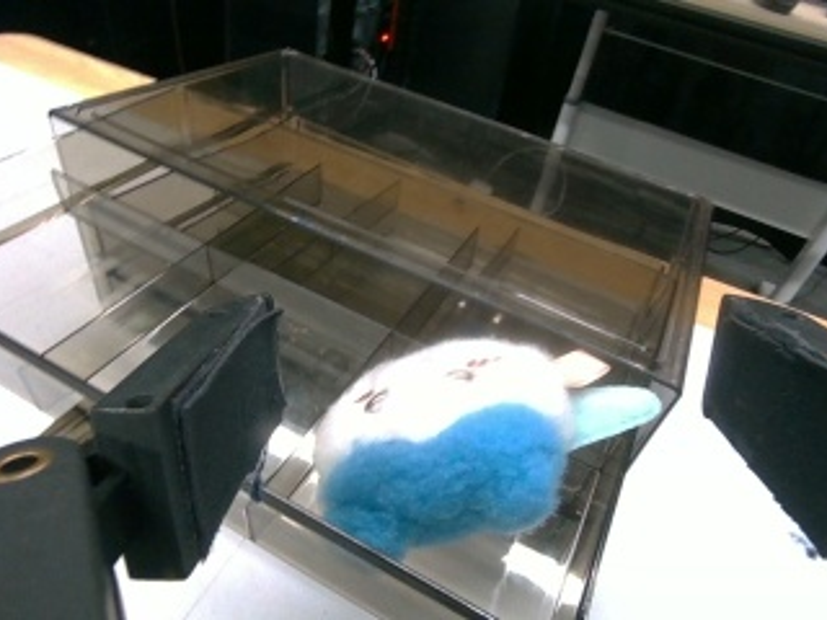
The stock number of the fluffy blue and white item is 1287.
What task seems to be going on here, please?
The gripper seems to be picking up a plush toy from a clear organiser or placing it there.

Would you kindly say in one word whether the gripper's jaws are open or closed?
Open

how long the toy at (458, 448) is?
~8.6 centimetres.

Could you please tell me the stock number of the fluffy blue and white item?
Stock number 1287

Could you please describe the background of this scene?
The background is mostly dark, with a grey metal-framed object, possibly a chair, on the right.

